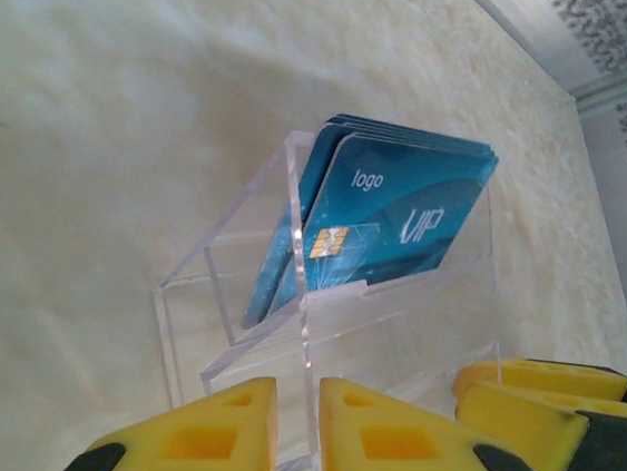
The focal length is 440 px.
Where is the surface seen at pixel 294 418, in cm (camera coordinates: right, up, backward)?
(-0.7, -6.3, -15.1)

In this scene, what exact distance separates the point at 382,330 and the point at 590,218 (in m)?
0.47

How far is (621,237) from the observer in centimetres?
66.0

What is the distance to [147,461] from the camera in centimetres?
5.9

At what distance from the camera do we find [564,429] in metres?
0.12

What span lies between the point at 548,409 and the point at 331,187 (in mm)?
94

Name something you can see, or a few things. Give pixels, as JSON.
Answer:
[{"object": "clear plastic stand", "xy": [235, 292]}]

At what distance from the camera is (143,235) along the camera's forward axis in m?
0.13

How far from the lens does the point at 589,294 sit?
0.47 meters

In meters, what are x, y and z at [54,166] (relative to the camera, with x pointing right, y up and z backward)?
(-0.070, 0.019, -0.114)

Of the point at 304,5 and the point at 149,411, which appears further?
the point at 304,5

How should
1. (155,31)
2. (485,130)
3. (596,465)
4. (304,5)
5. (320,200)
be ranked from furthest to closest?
(485,130), (304,5), (155,31), (596,465), (320,200)

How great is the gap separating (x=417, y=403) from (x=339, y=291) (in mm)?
114

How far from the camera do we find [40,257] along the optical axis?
0.11m

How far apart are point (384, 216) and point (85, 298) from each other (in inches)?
3.27

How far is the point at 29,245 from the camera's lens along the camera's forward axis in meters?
0.11

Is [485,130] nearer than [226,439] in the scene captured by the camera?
No

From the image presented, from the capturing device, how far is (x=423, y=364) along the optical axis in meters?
0.22
